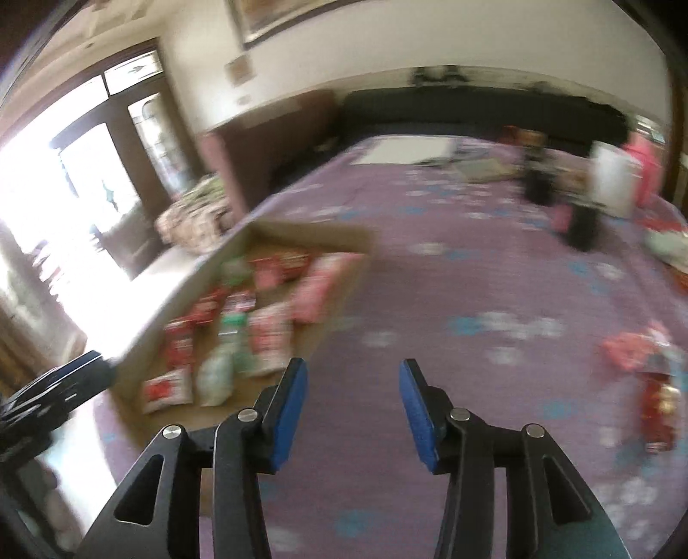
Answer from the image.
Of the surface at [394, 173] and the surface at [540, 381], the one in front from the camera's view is the surface at [540, 381].
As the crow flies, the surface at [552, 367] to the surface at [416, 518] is 0.150 meters.
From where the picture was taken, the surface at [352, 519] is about 0.124 meters away.
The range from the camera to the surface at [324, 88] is 1.483 meters.
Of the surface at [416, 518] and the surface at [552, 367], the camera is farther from the surface at [552, 367].
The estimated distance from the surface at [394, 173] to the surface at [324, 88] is 1.667 meters.
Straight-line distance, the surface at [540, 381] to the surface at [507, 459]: 0.136 meters.
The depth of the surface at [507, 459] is 0.060 meters.
